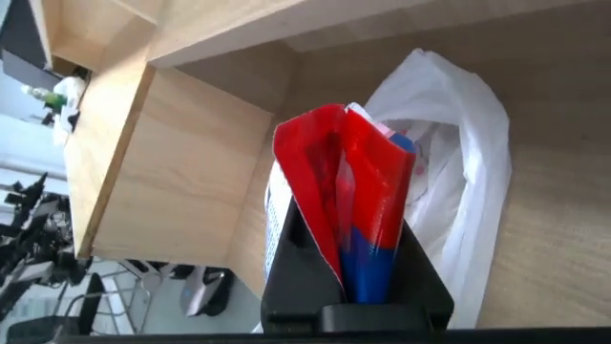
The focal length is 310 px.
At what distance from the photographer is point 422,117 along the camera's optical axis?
0.320m

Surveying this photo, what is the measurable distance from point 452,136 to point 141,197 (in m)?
0.489

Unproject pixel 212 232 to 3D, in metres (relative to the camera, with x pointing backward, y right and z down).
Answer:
(-0.632, -0.186, 0.126)

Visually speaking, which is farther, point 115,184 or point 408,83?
point 115,184

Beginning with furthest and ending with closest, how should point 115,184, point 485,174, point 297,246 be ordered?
1. point 115,184
2. point 485,174
3. point 297,246

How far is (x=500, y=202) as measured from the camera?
0.938ft

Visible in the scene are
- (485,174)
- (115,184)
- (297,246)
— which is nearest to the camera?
(297,246)

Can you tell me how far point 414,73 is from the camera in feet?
0.989

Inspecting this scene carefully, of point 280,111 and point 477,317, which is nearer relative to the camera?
point 477,317

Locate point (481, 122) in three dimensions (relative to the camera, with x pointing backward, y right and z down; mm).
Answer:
(-255, 145, -39)

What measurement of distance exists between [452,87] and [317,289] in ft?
0.804

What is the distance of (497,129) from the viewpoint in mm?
267

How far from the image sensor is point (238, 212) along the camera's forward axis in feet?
2.151

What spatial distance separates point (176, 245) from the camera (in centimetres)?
59.5

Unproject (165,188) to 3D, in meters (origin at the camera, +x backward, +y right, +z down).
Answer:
(-0.556, -0.247, 0.033)

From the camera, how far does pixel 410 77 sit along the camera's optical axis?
0.307m

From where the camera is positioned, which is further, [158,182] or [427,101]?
[158,182]

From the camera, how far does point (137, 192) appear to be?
1.736 feet

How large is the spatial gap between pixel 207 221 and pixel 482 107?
20.42 inches

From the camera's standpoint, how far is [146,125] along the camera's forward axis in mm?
509

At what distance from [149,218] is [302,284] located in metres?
0.556

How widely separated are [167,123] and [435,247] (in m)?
0.448

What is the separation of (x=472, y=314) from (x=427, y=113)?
19.2 cm
